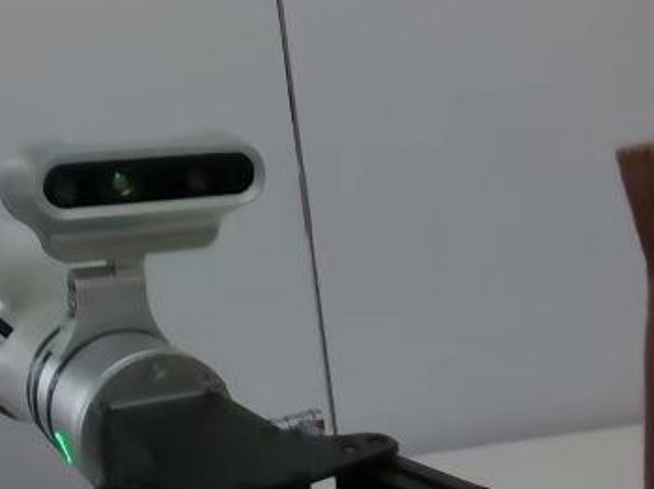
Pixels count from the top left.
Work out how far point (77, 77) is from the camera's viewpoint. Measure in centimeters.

77.9 cm

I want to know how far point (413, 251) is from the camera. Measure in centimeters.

81.4 cm

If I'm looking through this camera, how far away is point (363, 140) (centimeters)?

79.8 cm

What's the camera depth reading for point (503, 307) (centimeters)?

82.7 cm

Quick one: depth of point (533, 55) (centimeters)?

79.6 cm

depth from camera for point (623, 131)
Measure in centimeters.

81.0 cm

